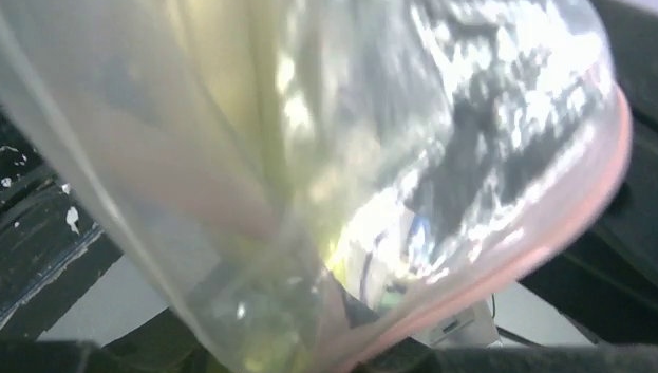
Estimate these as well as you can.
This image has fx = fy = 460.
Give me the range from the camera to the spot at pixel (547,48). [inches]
3.5 inches

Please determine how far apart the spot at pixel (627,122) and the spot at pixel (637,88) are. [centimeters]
0.6 centimeters

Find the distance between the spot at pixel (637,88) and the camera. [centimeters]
9.1 centimeters

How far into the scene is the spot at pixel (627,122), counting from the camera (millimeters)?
92 millimeters

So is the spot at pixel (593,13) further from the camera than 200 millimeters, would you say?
nope

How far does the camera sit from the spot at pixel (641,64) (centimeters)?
9.1 centimeters

